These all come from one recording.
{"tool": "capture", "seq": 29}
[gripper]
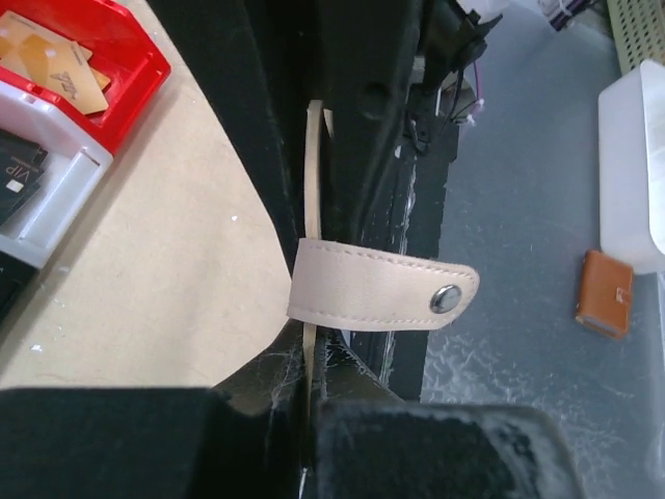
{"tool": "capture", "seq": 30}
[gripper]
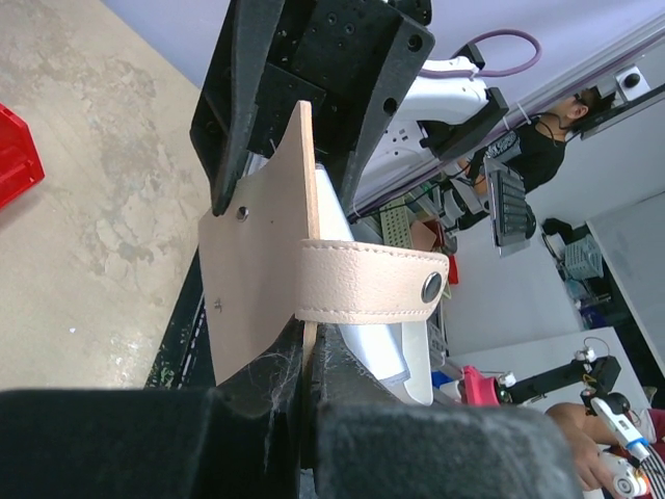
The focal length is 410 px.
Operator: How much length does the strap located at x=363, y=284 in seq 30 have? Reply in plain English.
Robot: The physical length of the strap located at x=363, y=284 in seq 30 comes to roughly 42mm.
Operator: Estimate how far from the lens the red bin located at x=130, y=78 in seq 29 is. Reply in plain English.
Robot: The distance between the lens and the red bin located at x=130, y=78 in seq 29 is 394mm.
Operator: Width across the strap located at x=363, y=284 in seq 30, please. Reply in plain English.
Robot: From the image, the width of the strap located at x=363, y=284 in seq 30 is estimated at 21mm.
